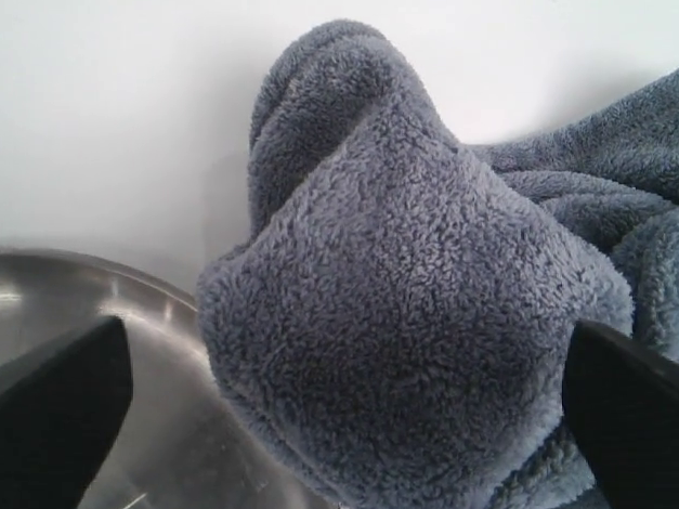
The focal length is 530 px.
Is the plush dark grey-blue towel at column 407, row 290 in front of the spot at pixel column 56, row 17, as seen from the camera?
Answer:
yes
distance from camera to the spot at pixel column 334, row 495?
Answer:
0.147 m
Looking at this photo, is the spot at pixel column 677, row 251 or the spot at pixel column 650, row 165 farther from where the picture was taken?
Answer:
the spot at pixel column 650, row 165
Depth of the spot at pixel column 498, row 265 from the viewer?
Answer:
0.139 m
